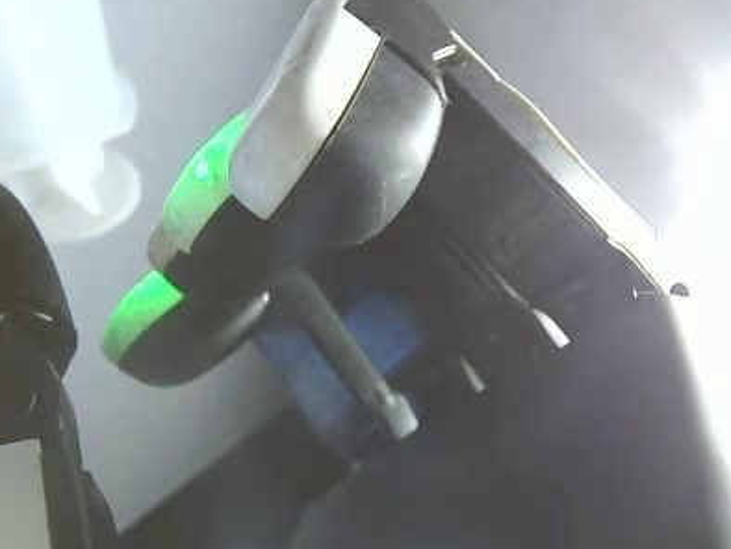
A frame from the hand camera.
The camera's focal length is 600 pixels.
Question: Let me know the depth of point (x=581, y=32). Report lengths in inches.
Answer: Roughly 15.8 inches

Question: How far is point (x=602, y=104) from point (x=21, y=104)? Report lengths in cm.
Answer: Roughly 34.9 centimetres

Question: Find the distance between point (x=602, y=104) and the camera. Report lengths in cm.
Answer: Roughly 42.0 centimetres

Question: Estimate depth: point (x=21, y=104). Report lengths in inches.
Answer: Roughly 10.7 inches

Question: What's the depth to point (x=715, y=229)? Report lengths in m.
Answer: Roughly 0.431 metres

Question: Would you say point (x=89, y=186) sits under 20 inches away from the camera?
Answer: Yes

